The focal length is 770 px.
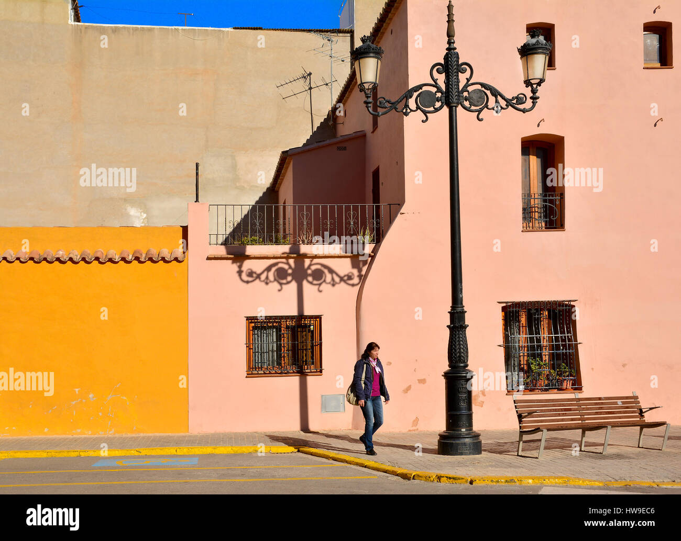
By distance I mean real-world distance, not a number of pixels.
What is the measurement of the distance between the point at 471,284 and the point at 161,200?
40.8ft

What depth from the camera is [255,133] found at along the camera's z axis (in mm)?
25281

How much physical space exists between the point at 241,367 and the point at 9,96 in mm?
14140

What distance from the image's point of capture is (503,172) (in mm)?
15867

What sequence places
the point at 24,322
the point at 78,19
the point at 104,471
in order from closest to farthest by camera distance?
the point at 104,471
the point at 24,322
the point at 78,19

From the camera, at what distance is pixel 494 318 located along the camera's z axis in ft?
51.4

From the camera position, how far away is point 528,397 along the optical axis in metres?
15.6

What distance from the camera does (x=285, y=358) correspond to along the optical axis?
15688mm

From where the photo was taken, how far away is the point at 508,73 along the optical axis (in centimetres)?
1594

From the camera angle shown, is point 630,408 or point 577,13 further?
point 577,13

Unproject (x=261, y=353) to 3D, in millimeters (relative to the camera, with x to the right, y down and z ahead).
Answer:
(-1602, 1697, 15633)

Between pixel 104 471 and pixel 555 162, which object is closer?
pixel 104 471

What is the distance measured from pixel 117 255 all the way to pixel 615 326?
1017 centimetres

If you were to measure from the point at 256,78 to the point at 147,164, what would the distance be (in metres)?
4.62

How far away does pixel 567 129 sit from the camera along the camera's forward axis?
1595 centimetres

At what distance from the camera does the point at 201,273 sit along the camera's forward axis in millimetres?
15398

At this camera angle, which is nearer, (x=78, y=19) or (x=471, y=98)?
(x=471, y=98)

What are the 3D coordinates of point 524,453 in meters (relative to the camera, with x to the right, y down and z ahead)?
(2.86, 2.84, 11.94)

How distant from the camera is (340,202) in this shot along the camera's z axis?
20203 mm

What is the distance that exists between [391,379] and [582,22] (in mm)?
8405

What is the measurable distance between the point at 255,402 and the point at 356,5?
15.7 m

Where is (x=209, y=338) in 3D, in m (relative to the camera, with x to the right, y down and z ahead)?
(-2.61, 1.36, 15.30)

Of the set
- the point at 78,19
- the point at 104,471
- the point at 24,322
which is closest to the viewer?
the point at 104,471
